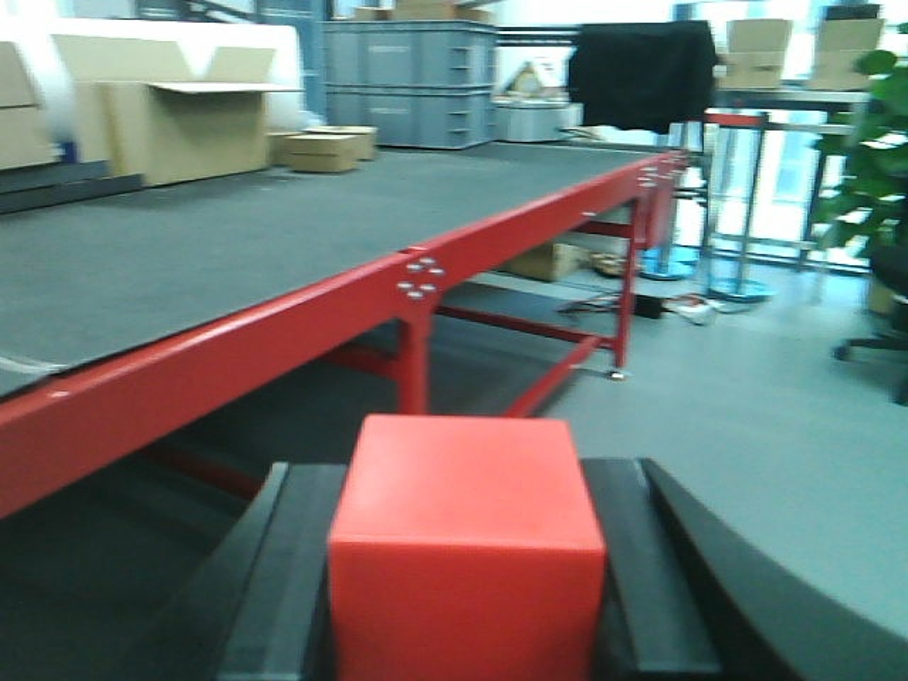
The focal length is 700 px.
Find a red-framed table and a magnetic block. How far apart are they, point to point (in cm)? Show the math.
Red-framed table: pixel (214, 271), depth ≈ 105.6 cm
Magnetic block: pixel (468, 545), depth ≈ 8.5 cm
Difference in the image plane ≈ 37.7 cm
Depth difference = 105.6 - 8.5 = 97.1 cm
Total distance = √(difference in the image plane² + depth difference²) = √(37.7² + 97.1²) = 104.2 cm
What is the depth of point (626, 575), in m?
0.086
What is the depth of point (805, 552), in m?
1.634
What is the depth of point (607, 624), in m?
0.085
